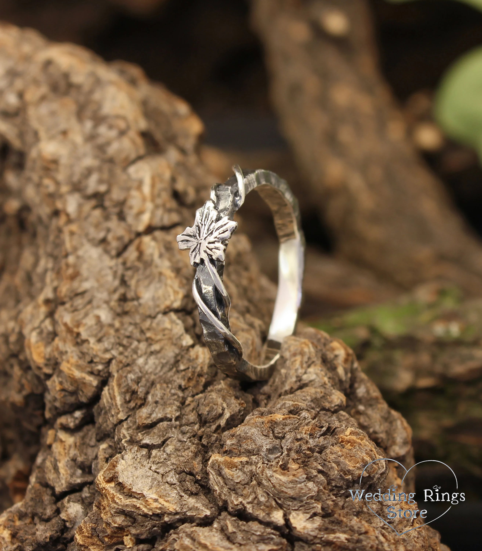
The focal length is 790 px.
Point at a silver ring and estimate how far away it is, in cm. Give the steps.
Position in the image: (214, 260)
Edges: (240, 377), (247, 172)
Apparent span = √((247 − 240)² + (377 − 172)²) = 205 px
Real span ≈ 2.0 cm
Distance = focal length × real span ÷ apparent span = 790 × 2.0 ÷ 205 = 7.7 cm
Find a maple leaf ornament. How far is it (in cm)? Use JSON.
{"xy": [207, 235], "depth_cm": 7.6}
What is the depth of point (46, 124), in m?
0.096
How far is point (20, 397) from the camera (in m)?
0.086
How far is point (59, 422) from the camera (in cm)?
7.9
